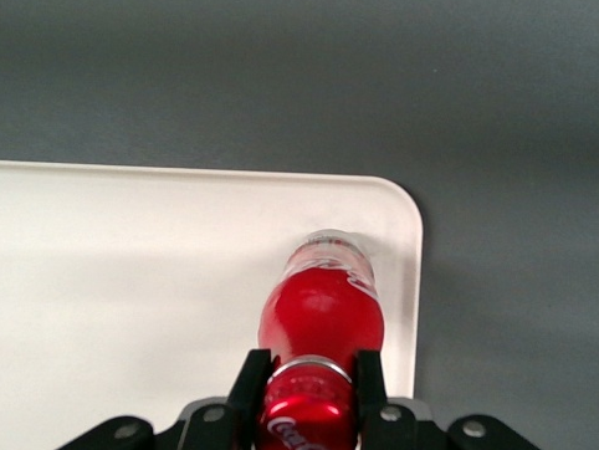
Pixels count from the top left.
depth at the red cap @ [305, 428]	11.7 centimeters.
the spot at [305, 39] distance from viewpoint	31.7 centimeters.
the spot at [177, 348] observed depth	34.0 centimeters.
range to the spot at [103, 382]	35.0 centimeters.
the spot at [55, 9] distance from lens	34.4 centimeters.
